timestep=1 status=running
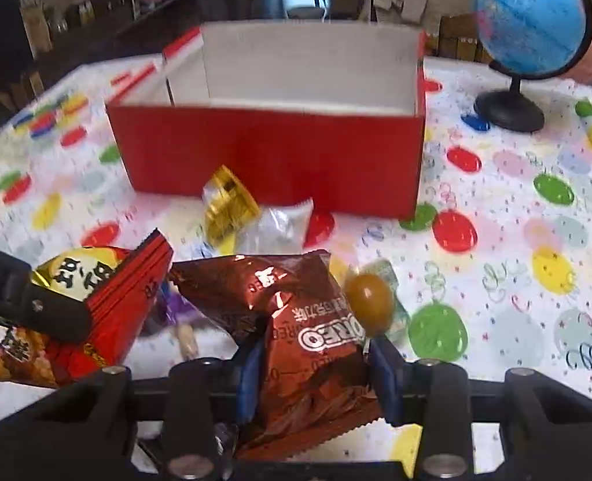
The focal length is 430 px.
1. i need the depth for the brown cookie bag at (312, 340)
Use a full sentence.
The photo places the brown cookie bag at (312, 340) at a depth of 134 millimeters.
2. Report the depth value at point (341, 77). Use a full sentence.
The depth of point (341, 77) is 500 millimeters.
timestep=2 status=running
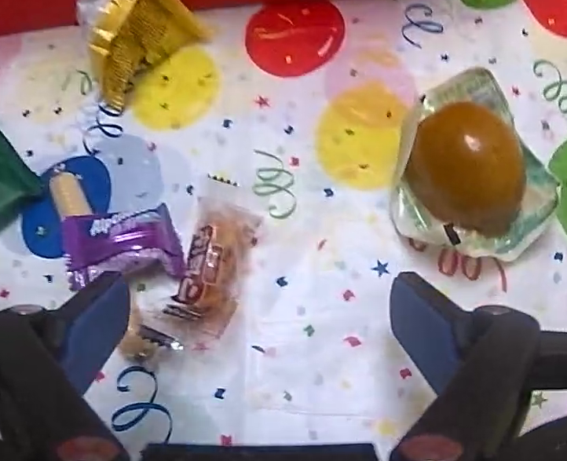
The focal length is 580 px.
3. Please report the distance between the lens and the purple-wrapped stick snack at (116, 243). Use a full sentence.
Looking through the camera, the purple-wrapped stick snack at (116, 243) is about 193 millimeters away.
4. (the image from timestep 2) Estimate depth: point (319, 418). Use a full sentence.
The z-distance from the camera to point (319, 418) is 175 millimeters.
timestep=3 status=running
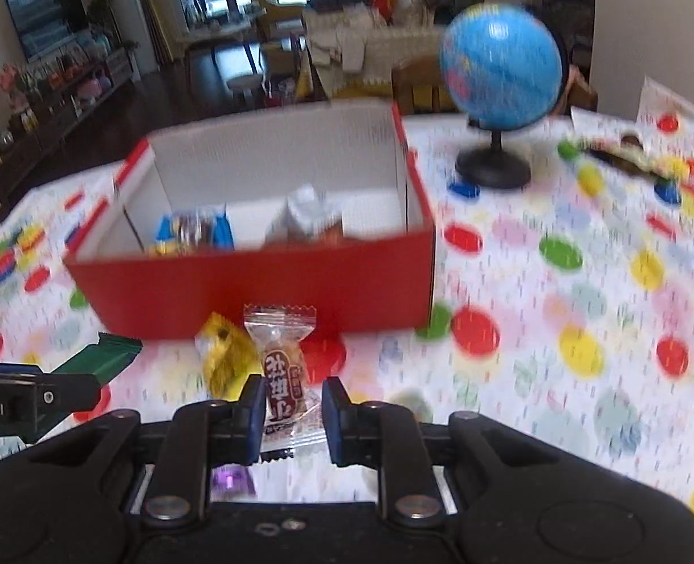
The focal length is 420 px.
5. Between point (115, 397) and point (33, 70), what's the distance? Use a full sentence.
The 3D distance between point (115, 397) and point (33, 70) comes to 3626 millimeters.
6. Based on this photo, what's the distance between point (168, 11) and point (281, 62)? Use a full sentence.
In the real scene, point (168, 11) and point (281, 62) are separated by 2237 millimeters, point to point.
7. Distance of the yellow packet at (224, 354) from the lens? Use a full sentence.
The depth at the yellow packet at (224, 354) is 295 millimeters.
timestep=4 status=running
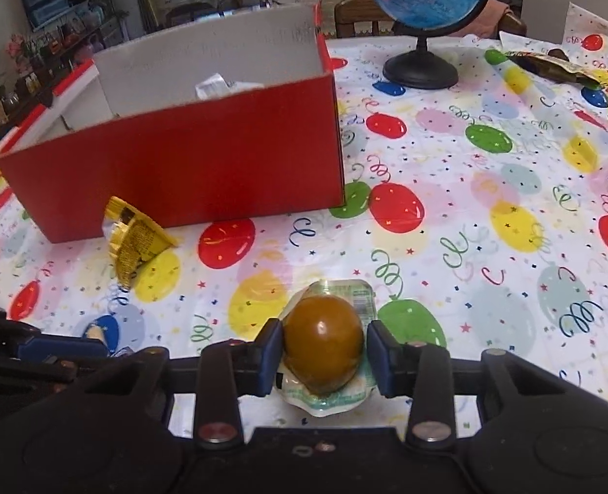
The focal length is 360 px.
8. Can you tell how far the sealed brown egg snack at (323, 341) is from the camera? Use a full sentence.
The distance between the lens and the sealed brown egg snack at (323, 341) is 134 millimeters.
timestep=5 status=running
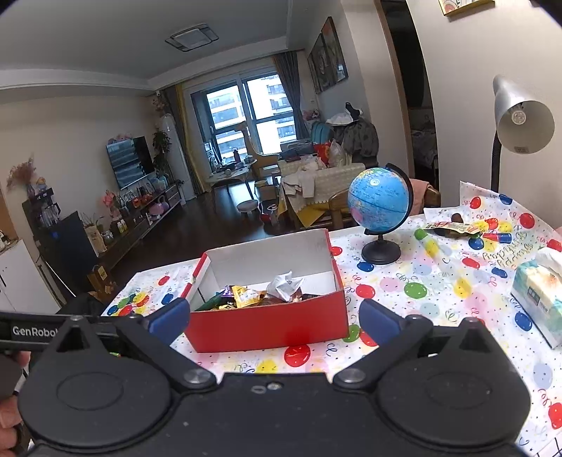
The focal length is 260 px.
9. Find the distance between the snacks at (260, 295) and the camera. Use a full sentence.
The estimated depth of the snacks at (260, 295) from the camera is 490 millimeters.
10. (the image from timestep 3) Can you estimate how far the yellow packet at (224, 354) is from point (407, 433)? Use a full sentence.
The yellow packet at (224, 354) lies at a distance from point (407, 433) of about 235 millimeters.
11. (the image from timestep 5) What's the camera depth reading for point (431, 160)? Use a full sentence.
The distance between the camera and point (431, 160) comes out to 2869 millimeters.
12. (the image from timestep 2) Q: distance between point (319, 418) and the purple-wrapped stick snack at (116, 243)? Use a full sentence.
The segment joining point (319, 418) and the purple-wrapped stick snack at (116, 243) has a length of 88 millimeters.
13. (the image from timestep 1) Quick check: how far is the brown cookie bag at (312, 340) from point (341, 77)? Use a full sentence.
The distance from the brown cookie bag at (312, 340) to point (341, 77) is 434 millimeters.
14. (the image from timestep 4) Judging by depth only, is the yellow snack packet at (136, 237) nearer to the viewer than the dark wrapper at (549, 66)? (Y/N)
Y
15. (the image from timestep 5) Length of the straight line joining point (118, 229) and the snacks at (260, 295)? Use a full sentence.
The vector from point (118, 229) to the snacks at (260, 295) has a length of 3067 millimeters.
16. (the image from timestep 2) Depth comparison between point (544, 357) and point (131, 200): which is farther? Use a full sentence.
Comparing point (131, 200) and point (544, 357), the more distant object is point (131, 200).
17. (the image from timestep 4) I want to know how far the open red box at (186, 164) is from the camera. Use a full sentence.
From the lens, the open red box at (186, 164) is about 229 millimeters away.
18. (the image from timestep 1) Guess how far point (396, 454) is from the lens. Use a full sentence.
The camera sees point (396, 454) at a depth of 231 millimeters.
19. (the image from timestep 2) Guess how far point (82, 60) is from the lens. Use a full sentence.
The depth of point (82, 60) is 255 millimeters.
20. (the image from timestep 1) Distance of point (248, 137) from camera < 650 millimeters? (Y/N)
Y
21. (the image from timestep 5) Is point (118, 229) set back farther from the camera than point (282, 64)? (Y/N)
N
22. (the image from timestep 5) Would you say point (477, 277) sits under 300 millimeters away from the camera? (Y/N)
N
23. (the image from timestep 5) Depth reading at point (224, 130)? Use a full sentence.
Relative to the camera, point (224, 130) sits at a depth of 4798 millimeters.
